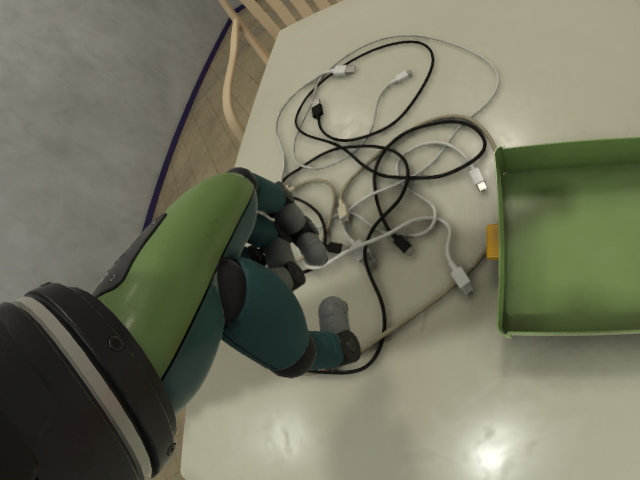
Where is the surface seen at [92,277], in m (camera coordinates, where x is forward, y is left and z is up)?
(1.951, 1.624, -0.268)

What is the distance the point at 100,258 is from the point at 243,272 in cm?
246.6

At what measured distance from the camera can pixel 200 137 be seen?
227.2 cm

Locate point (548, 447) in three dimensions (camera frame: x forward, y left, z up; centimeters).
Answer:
(17.2, -17.3, -15.8)

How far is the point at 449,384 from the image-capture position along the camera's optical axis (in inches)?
9.35

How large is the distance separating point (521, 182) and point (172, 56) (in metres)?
3.084

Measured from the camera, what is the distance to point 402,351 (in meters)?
0.271

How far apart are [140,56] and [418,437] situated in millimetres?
3028

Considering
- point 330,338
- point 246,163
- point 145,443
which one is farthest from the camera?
point 246,163

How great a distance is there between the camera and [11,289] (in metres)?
1.447

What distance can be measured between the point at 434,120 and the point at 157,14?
3.140 meters

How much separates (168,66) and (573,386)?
315.2 centimetres

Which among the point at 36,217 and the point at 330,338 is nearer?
the point at 330,338

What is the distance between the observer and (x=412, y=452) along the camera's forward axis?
0.765 feet

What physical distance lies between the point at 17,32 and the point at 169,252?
2.849 metres

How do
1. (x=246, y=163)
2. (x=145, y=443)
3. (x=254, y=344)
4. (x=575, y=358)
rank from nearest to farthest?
(x=145, y=443) → (x=254, y=344) → (x=575, y=358) → (x=246, y=163)

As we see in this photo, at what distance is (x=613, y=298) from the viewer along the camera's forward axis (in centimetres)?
17.5

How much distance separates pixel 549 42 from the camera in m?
0.257

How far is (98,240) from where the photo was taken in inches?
78.71

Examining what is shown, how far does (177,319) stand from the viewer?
0.245 ft

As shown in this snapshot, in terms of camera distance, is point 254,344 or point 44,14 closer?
point 254,344

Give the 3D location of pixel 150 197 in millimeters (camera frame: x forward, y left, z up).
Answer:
(2353, 1340, 336)

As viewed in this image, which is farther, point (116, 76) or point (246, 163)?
point (116, 76)
